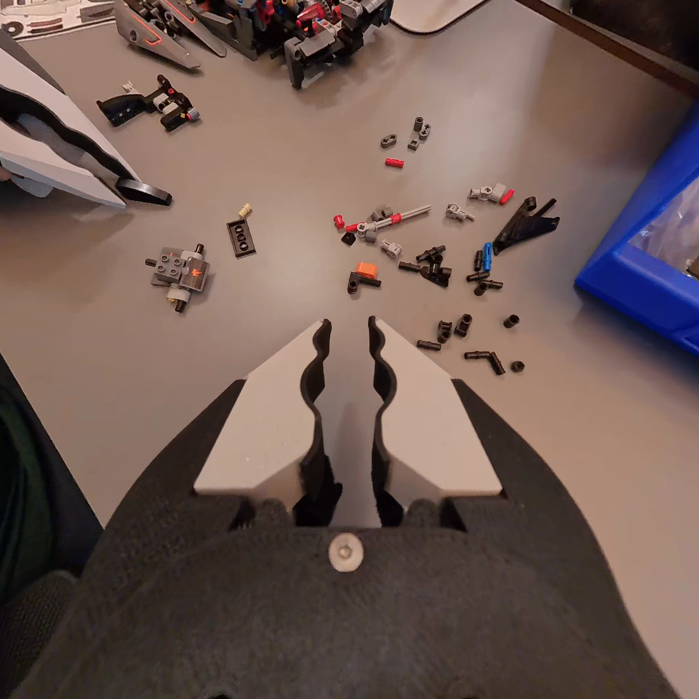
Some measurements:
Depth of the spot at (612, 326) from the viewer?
About 208mm

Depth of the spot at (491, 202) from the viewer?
About 242mm

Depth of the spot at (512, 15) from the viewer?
About 310mm

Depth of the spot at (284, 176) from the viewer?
About 252mm

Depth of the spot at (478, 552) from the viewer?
About 49mm

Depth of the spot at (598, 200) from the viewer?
About 240mm

